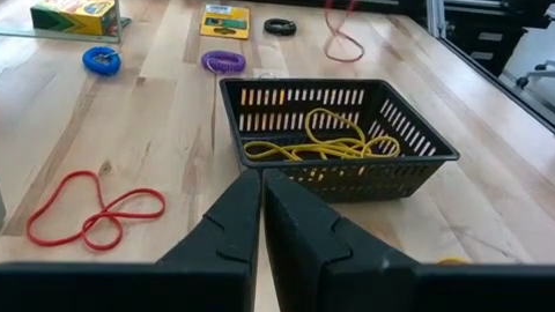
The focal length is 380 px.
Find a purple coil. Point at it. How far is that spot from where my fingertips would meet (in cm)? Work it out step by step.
Where the fingertips would meet: at (262, 183), depth ≈ 11.0 cm
Purple coil: at (220, 61), depth ≈ 46.4 cm
Forward = object depth - fingertip depth = 46.4 - 11.0 = 35.4 cm
Right of the fingertips ≈ -1.9 cm
Down from the fingertips ≈ -8.9 cm
Straight-line distance = √(forward² + right² + down²) = √(35.4² + (-1.9)² + (-8.9)²) = 36.6 cm
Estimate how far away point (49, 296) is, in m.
0.035
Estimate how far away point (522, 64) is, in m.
3.127
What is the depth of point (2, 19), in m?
0.534
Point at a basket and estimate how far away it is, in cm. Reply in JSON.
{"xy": [268, 104], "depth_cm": 33.6}
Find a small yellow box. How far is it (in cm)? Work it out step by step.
Position in the image: (66, 14)
Opposite edges: (31, 11), (114, 17)
Apparent size = √((114 - 31)² + (17 - 11)²) = 83 px
Actual size ≈ 10.9 cm
Depth = focal length · actual size / apparent size = 380 · 10.9 / 83 = 49.9 cm
